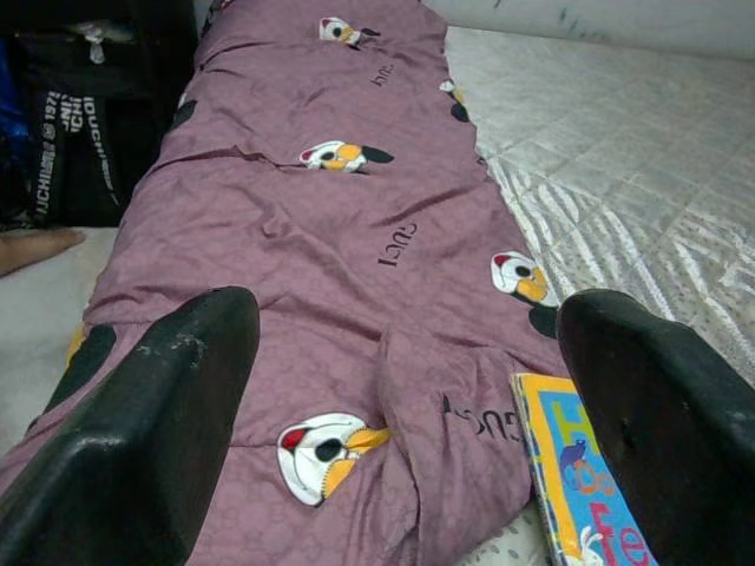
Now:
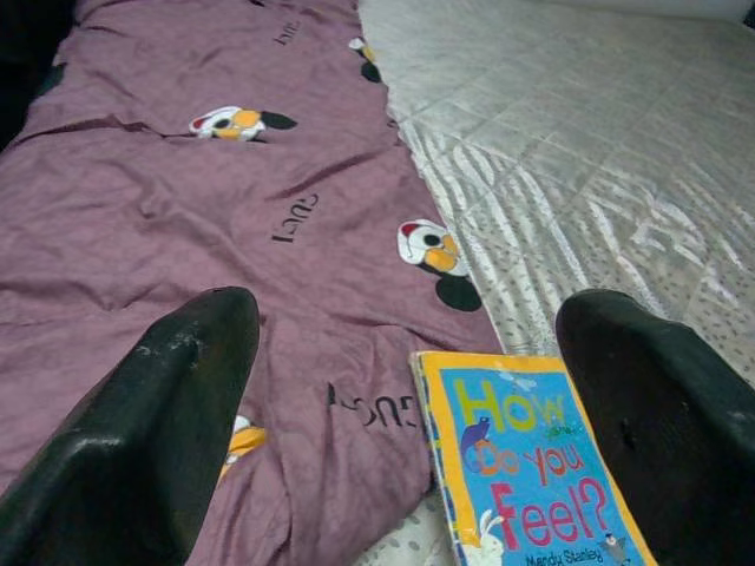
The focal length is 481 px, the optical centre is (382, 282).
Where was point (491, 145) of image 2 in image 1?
[575, 184]
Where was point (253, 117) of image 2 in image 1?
[355, 151]
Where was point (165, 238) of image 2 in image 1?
[285, 256]
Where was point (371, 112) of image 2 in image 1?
[461, 150]
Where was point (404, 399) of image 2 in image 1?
[507, 414]
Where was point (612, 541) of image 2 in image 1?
out of view
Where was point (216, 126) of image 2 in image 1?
[323, 158]
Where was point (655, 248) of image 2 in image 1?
[745, 291]
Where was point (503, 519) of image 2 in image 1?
[602, 536]
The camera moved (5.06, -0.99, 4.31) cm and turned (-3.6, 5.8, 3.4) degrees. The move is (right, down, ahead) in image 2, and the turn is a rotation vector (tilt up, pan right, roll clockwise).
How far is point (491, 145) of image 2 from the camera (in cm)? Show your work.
Same point in image 1: (575, 184)
Lens distortion: small
With the camera's turn undone = (575, 184) rotated by (3.6, -5.8, -3.4) degrees = (516, 146)
Disparity in x = 516 - 491 = 25 px
Pixels from centre = 516 - 382 = 134 px
Depth = (focal length * move right - pixels from centre * move ahead) / disparity = (481 * 5.06 - 134 * 4.31) / 25 = (2433.86 - 577.54) / 25 = 1856.32 / 25 = 74.3 cm
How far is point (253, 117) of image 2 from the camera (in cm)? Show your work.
Same point in image 1: (355, 151)
Lens distortion: small
With the camera's turn undone = (355, 151) rotated by (3.6, -5.8, -3.4) degrees = (296, 120)
Disparity in x = 296 - 253 = 43 px
Pixels from centre = 296 - 382 = -86 px
Depth = (focal length * move right - pixels from centre * move ahead) / disparity = (481 * 5.06 - (-86) * 4.31) / 43 = (2433.86 - (-370.66)) / 43 = 2804.52 / 43 = 65.2 cm
